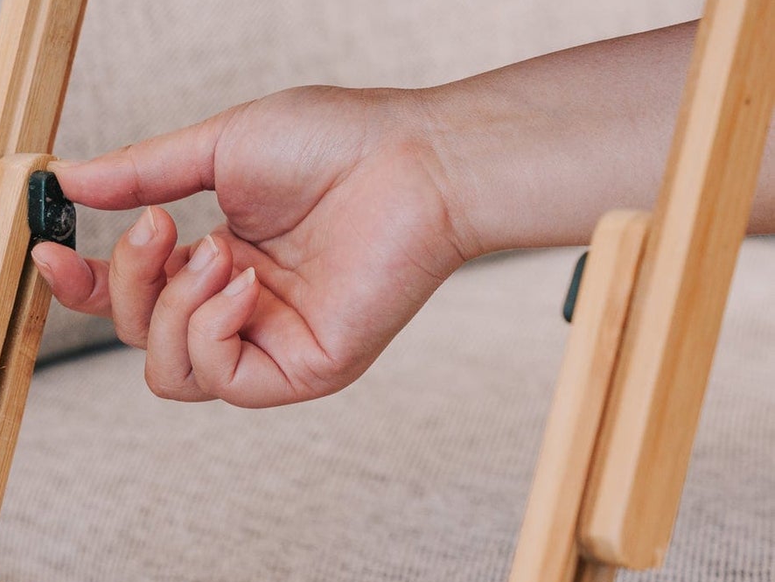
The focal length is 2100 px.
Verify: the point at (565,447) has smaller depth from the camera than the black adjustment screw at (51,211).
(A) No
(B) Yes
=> (B)
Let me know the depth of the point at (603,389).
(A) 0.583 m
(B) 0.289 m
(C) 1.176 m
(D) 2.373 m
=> (A)
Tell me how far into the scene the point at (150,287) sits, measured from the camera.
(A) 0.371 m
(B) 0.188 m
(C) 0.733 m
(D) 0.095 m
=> (C)
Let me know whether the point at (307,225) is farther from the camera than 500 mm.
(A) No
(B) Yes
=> (B)
